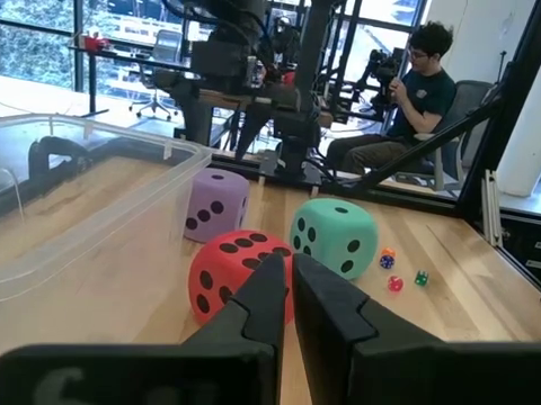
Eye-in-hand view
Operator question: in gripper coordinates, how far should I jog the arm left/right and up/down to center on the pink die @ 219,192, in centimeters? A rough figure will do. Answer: Left: 6 centimeters, down: 8 centimeters.
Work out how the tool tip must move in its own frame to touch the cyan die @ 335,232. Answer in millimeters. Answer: Right: 76 millimeters, down: 113 millimeters, forward: 282 millimeters.
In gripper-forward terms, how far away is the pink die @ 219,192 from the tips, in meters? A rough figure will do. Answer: 0.33 meters.
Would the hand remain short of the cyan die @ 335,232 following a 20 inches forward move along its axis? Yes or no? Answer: No.
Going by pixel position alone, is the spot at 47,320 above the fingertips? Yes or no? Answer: No.
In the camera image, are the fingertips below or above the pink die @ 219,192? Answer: Below.
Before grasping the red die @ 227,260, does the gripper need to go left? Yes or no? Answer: Yes.
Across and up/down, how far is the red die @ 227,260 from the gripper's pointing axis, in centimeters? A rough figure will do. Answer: Left: 4 centimeters, down: 9 centimeters.
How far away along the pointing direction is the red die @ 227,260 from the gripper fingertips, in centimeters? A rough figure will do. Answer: 17 centimeters.
